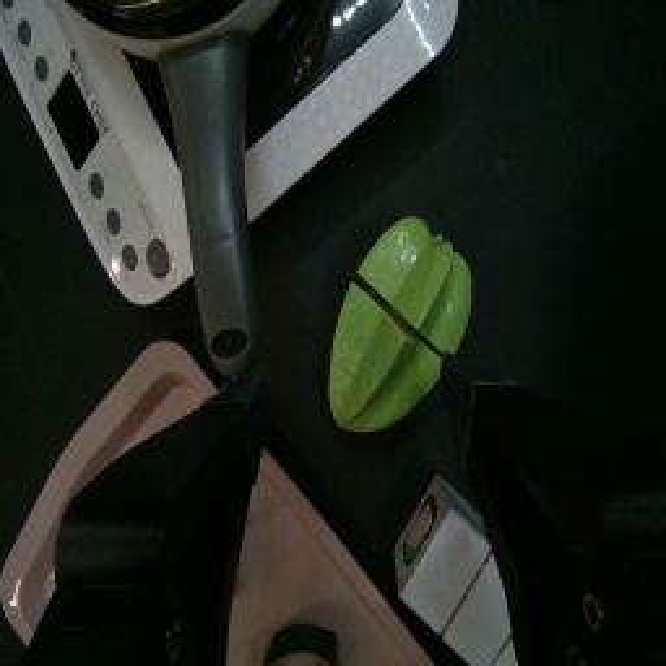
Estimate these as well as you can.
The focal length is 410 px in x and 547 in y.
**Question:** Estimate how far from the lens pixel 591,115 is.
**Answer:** ~190 millimetres

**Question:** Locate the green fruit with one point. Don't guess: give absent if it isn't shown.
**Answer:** 401,318

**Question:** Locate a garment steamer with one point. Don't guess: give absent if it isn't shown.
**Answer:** absent

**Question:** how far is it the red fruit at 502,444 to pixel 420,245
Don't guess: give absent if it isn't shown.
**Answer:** absent

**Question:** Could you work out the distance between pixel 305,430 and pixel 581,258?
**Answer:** ~145 millimetres

